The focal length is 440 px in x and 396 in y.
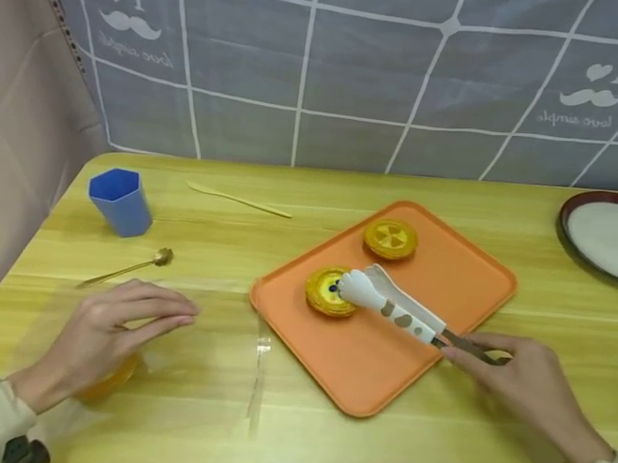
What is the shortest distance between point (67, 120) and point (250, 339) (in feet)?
1.86

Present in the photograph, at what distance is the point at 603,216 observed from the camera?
64.0cm

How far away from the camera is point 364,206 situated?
0.66 m

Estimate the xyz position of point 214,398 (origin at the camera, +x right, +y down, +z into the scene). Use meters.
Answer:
(-0.098, 0.192, 0.481)

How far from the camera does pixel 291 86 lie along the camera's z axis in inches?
22.29

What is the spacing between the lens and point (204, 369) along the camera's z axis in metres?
0.50

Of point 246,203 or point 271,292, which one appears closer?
point 271,292

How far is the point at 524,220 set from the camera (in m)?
0.65

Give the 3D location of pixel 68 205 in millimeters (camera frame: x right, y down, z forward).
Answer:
(-350, -44, 648)

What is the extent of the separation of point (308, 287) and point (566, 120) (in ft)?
1.46

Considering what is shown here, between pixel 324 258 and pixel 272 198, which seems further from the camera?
pixel 272 198

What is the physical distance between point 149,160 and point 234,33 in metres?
0.30

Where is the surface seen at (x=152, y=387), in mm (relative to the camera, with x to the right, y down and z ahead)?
(-166, 183, 491)

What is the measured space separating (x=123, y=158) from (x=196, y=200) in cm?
15.9

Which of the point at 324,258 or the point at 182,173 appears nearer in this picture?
the point at 324,258

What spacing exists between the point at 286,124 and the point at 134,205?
0.801 ft

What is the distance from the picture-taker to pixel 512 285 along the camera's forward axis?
570mm

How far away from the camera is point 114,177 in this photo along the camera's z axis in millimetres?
573

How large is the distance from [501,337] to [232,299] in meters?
0.31

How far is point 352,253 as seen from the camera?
0.59m

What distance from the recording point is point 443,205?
66.6cm
